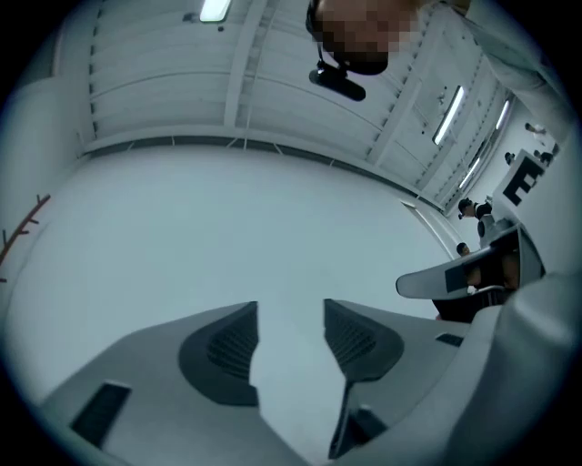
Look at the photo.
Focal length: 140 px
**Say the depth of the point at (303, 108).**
46.8 inches

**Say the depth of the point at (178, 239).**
16.5 inches

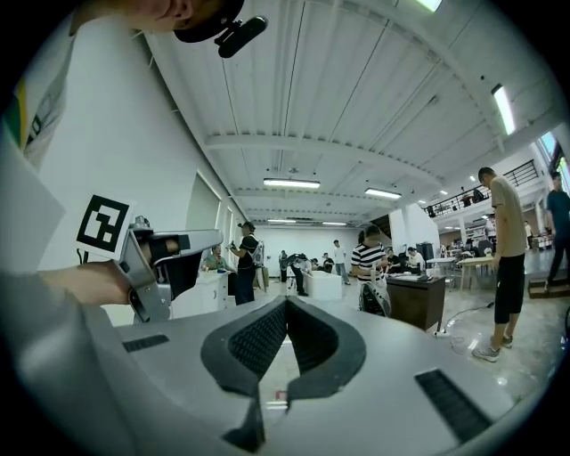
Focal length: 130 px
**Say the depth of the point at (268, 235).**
201.9 inches

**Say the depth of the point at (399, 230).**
167.1 inches

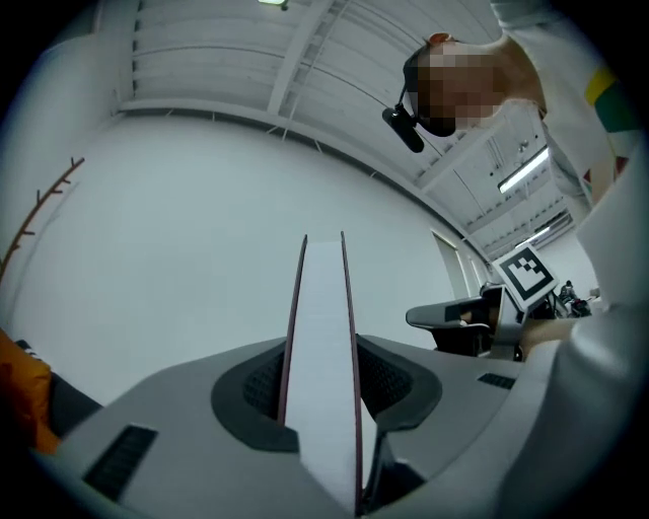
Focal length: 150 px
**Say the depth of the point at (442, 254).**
85.6 inches

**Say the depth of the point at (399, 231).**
52.8 inches

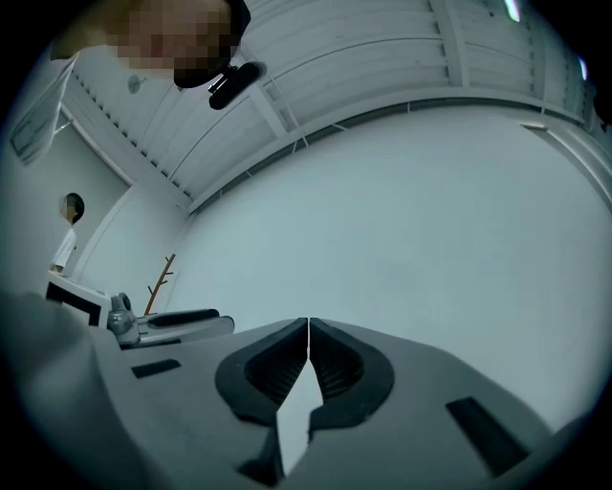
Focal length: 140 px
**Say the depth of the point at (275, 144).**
49.2 inches

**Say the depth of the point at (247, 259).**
28.4 inches

